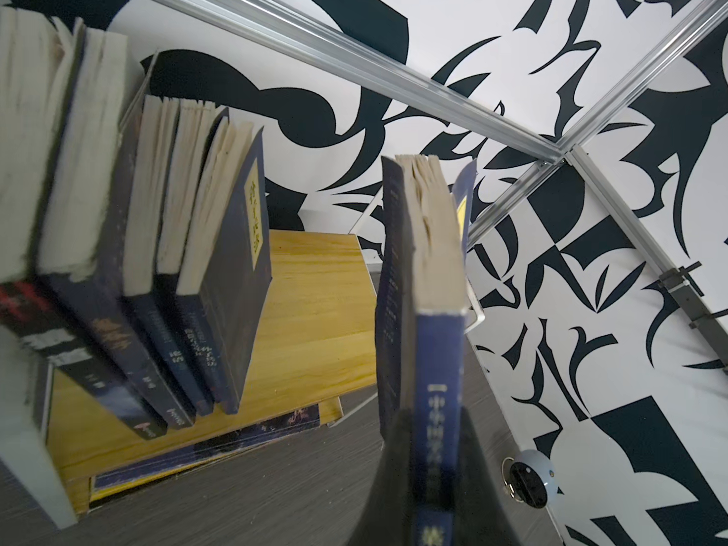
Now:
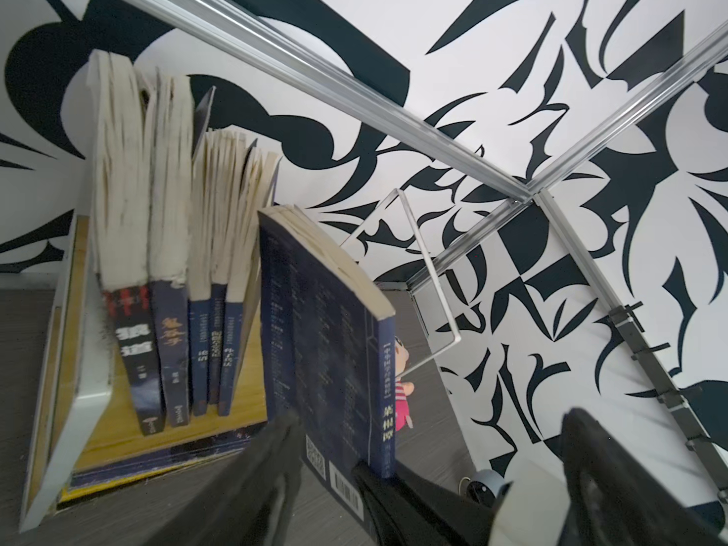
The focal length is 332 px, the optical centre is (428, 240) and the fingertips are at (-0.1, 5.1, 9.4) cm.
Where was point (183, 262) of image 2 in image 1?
[91, 249]
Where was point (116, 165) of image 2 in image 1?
[2, 134]
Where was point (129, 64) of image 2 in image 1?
[45, 23]
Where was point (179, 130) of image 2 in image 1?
[105, 93]
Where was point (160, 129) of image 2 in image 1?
[79, 93]
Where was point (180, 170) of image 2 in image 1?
[100, 138]
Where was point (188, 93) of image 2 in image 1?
[122, 52]
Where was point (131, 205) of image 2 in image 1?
[16, 181]
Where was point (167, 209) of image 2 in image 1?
[75, 185]
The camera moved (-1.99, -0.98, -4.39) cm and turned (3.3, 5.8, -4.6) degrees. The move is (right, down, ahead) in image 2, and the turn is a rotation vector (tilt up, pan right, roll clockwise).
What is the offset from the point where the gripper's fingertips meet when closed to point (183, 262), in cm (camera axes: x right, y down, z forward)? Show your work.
In image 1: (91, 249)
Lens distortion: small
With the camera's turn undone = (91, 249) rotated by (-3.3, -5.8, 4.6) degrees = (14, 239)
Shift in x = 14 - 183 = -169 px
Pixels from centre = 14 - 428 = -414 px
Depth = (focal length * move right - pixels from centre * move ahead) / shift = (332 * (-1.99) - (-414) * (-4.39)) / (-169) = (-660.68 - 1817.46) / (-169) = -2478.14 / (-169) = 14.7 cm
Right of the camera = (x - centre x) * depth / focal length = (183 - 428) * 14.7 / 332 = -10.8 cm
Down from the camera = (y - centre y) * depth / focal length = (262 - 240) * 14.7 / 332 = 1.0 cm
Offset = (right, down, depth) - fingertips = (-10.8, 1.0, 14.7) - (-0.1, 5.1, 9.4) = (-10.7, -4.1, 5.3) cm
Between the fingers? no
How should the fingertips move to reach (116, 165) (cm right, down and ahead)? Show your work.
In image 1: (2, 134)
Lens distortion: small
With the camera's turn undone = (2, 134) rotated by (-3.3, -5.8, 4.6) degrees = (-78, 101)
Shift in x = -78 - 116 = -194 px
Pixels from centre = -78 - 428 = -506 px
Depth = (focal length * move right - pixels from centre * move ahead) / shift = (332 * (-1.99) - (-506) * (-4.39)) / (-194) = (-660.68 - 2221.34) / (-194) = -2882.02 / (-194) = 14.9 cm
Right of the camera: about -14.1 cm
Down from the camera: about -3.1 cm
Offset = (right, down, depth) - fingertips = (-14.1, -3.1, 14.9) - (-0.1, 5.1, 9.4) = (-14.0, -8.2, 5.5) cm
Between the fingers? no
